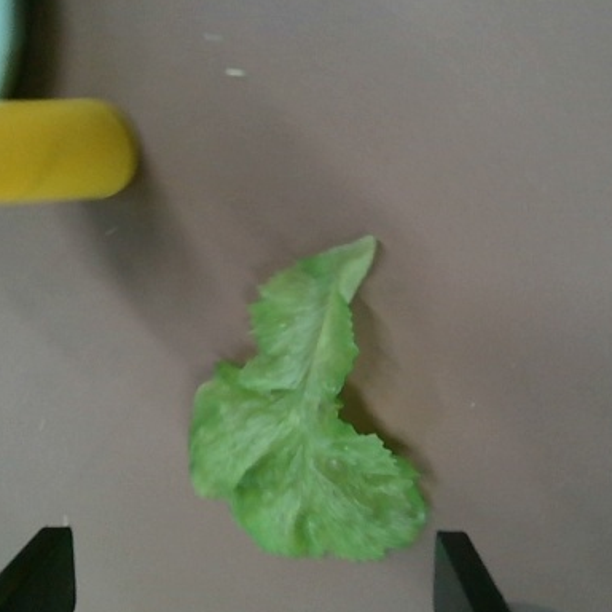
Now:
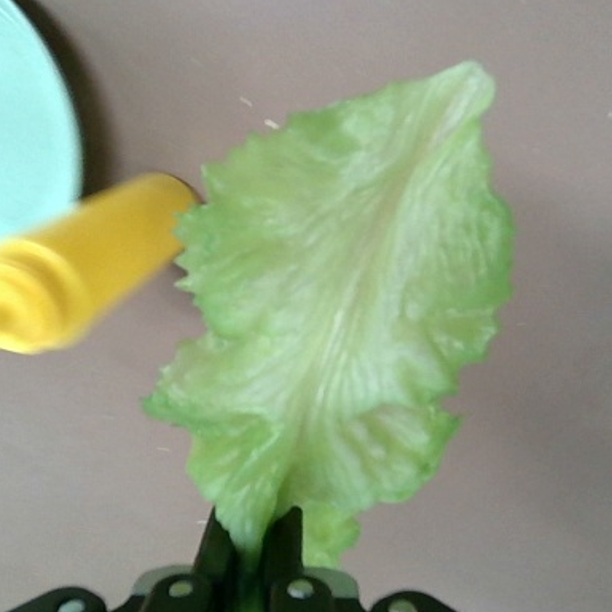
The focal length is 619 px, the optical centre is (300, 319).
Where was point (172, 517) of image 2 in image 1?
[36, 505]
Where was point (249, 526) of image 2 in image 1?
moved
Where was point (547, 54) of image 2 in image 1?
[588, 60]
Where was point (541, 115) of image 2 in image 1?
[561, 139]
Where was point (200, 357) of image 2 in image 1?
moved
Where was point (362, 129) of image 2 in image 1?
moved
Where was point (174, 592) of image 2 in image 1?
on the gripper
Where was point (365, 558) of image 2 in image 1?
out of view
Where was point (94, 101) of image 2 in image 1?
out of view
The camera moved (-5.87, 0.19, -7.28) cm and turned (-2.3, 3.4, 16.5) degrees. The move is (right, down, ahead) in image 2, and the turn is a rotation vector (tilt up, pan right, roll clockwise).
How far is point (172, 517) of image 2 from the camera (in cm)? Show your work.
Same point in image 1: (36, 505)
Lens distortion: small
Corrected for the turn = (36, 505) rotated by (2.3, -3.4, -16.5) degrees = (58, 556)
Shift in x = 58 − 172 = -114 px
Pixels from centre = 58 − 300 = -242 px
Depth = (focal length × move right − pixels from centre × move ahead) ÷ shift = (619 × (-5.87) − (-242) × (-7.28)) ÷ (-114) = (-3633.53 − 1761.76) ÷ (-114) = -5395.29 ÷ (-114) = 47.3 cm
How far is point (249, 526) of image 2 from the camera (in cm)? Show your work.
Same point in image 1: it moved, so can't triangulate
Depth ≈ 14.6 cm
